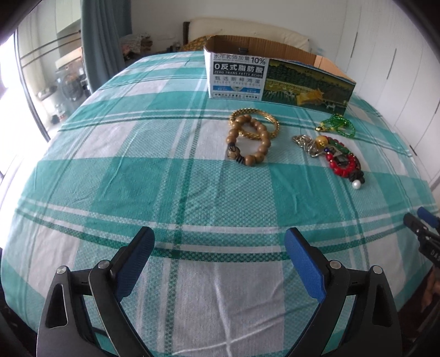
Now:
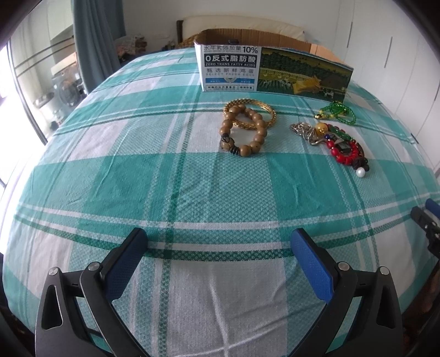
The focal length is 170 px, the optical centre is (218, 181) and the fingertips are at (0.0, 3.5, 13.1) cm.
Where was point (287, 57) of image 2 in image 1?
[293, 70]
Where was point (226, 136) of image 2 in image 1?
[232, 145]
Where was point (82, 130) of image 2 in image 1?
[88, 128]
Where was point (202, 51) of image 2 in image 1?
[212, 59]
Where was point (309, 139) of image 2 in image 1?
[309, 151]
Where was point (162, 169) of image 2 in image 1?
[171, 173]
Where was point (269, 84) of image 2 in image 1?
[274, 95]
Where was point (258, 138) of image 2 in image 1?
[262, 149]
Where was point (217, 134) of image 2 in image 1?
[223, 142]
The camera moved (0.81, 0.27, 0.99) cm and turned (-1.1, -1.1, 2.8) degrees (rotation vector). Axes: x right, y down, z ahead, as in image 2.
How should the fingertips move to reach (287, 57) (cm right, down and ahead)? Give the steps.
Same point in image 1: (293, 70)
Lens distortion: too large to triangulate
Depth by eye ≈ 18.7 cm
Right of the camera ≈ 10.3 cm
Down from the camera ≈ -18.4 cm
From the fingertips = (right, down, depth) − fingertips = (10.3, -18.4, 18.7) − (0.0, 3.5, 13.1) = (10.3, -21.9, 5.6) cm
Would the fingertips close on that exact spot? no
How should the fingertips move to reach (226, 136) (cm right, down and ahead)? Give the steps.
Same point in image 1: (232, 145)
Lens distortion: small
Without the rotation = (232, 145) rotated by (1.1, 1.1, -2.8) degrees = (233, 141)
Parallax in x = 233 − 226 = 7 px, too small to triangulate
Depth by eye ≈ 15.5 cm
Right of the camera = (x − centre x) × depth / focal length = (226 − 218) × 15.5 / 170 = 0.7 cm
Down from the camera = (y − centre y) × depth / focal length = (136 − 181) × 15.5 / 170 = -4.1 cm
From the fingertips = (right, down, depth) − fingertips = (0.7, -4.1, 15.5) − (0.0, 3.5, 13.1) = (0.7, -7.6, 2.4) cm
Would the fingertips close on that exact spot? no
